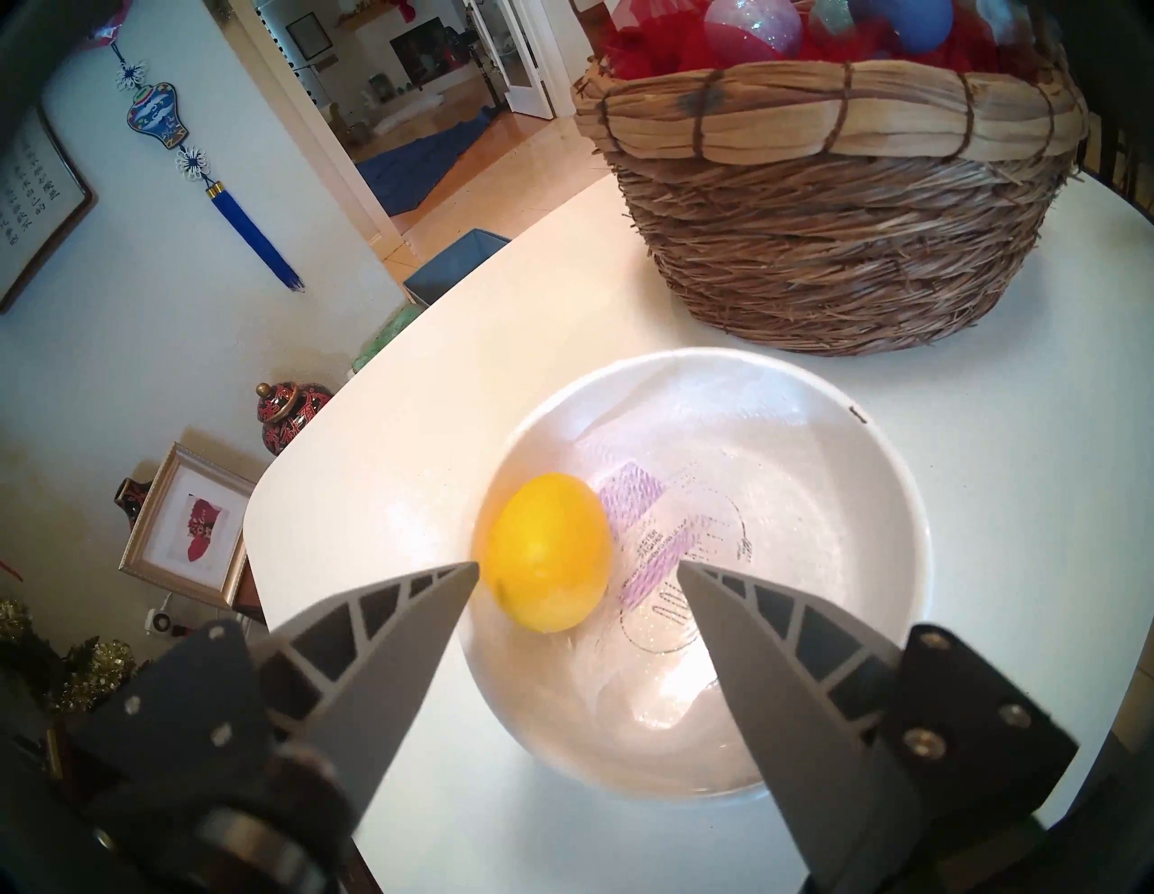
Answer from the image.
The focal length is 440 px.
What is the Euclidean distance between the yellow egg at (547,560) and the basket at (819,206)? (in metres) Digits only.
0.145
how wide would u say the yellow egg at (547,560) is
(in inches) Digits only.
1.7
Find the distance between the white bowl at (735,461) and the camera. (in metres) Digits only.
0.166
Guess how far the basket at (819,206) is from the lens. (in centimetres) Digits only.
13.2
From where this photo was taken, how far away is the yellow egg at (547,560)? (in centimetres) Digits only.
13.4
